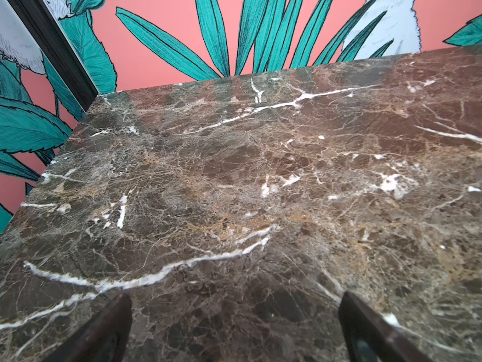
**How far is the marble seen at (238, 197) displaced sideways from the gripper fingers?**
Maybe 0.007 metres to the right.

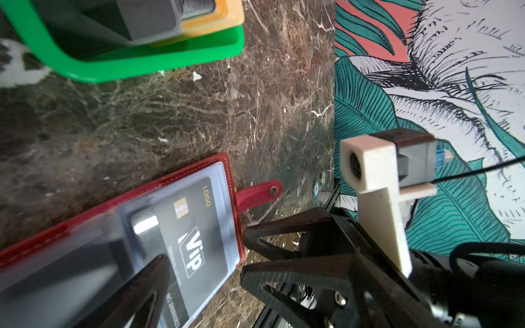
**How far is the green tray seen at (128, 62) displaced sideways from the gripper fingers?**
Maybe 0.043 metres to the left.

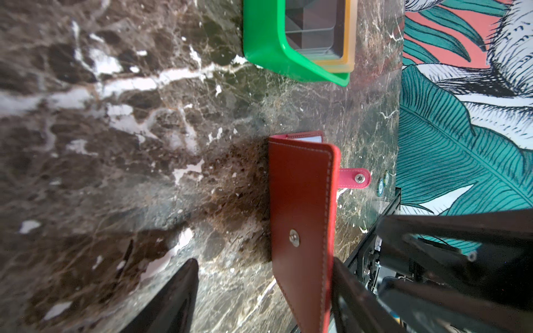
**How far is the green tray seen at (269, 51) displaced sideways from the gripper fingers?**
Maybe 0.007 metres to the right.

